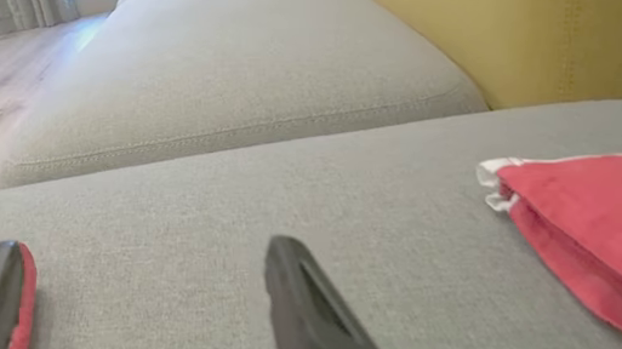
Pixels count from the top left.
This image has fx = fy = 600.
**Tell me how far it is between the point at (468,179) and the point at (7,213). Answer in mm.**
Approximately 306 mm.

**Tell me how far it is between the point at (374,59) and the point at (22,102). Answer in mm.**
Approximately 1749 mm.

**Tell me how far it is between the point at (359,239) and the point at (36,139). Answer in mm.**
Approximately 466 mm.

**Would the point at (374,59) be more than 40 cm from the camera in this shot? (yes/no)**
Yes

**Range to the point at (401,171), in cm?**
40.4 cm from the camera.

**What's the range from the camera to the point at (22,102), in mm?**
It's about 2056 mm away.

